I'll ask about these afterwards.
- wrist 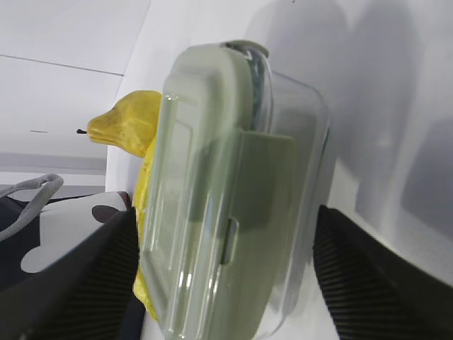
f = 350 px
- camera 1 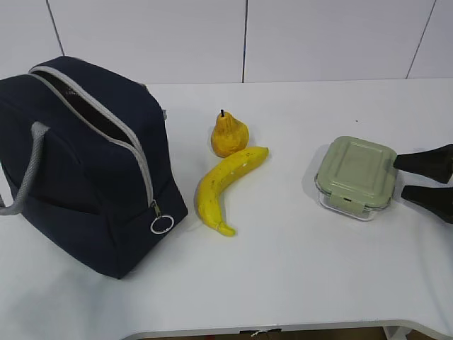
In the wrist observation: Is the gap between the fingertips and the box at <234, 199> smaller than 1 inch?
yes
